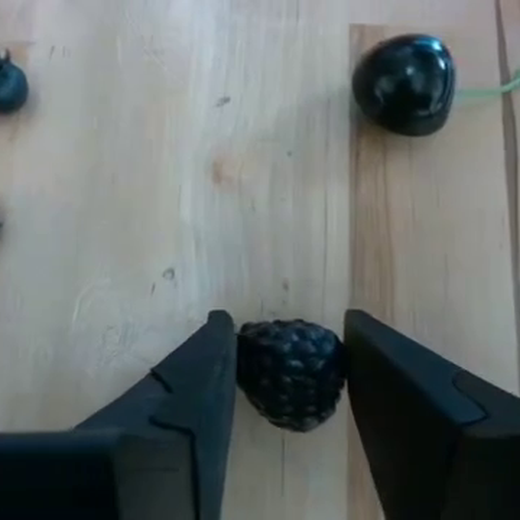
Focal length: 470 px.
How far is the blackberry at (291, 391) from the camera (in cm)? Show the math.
Real span: about 2.4 cm
Opposite edges: (291, 319), (291, 431)
Span in pixels = 431 - 319 = 112 px
Distance = focal length * real span / span in pixels = 470 * 2.4 / 112 = 10.1 cm
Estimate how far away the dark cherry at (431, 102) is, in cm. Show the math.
Real span: about 2.1 cm
Opposite edges: (419, 137), (450, 52)
Span in pixels = sqrt((450 - 419)^2 + (137 - 52)^2) = 90 px
Distance = focal length * real span / span in pixels = 470 * 2.1 / 90 = 11.0 cm
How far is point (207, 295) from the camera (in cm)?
11.5
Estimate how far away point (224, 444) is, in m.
0.078
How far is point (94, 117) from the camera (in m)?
0.121
